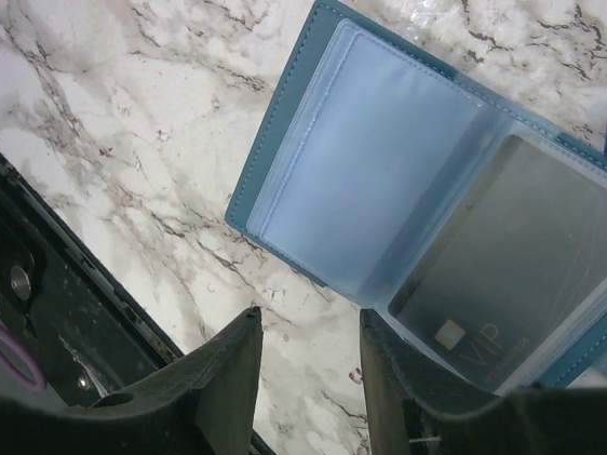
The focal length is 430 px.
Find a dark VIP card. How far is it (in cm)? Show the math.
Pixel: (537, 235)
Endpoints: (451, 364), (584, 176)
Size in the image = sqrt((584 - 451)**2 + (364 - 176)**2) = 230 px
Real size ~ 8.5 cm
Depth = focal length * real size / size in the image = 430 * 8.5 / 230 = 15.9 cm
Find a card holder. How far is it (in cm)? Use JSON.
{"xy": [427, 199], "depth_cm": 16.1}
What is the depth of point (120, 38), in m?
0.245
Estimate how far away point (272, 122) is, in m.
0.173
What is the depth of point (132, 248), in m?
0.281
